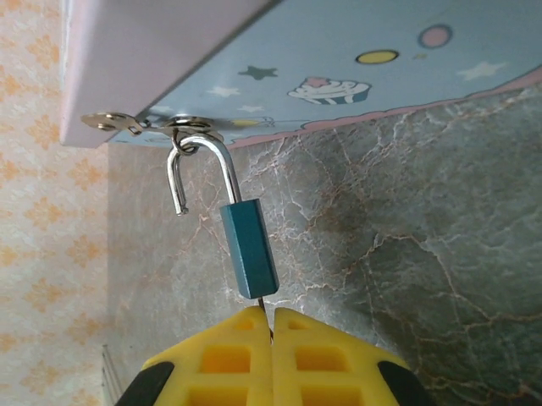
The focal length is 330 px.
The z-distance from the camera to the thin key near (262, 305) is 91mm.
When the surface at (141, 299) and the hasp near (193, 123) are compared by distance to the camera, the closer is the hasp near (193, 123).
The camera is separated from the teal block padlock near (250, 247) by 84mm.
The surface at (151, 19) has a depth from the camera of 44mm.
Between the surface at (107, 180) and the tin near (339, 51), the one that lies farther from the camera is the surface at (107, 180).
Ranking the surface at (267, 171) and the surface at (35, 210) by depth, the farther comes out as the surface at (35, 210).
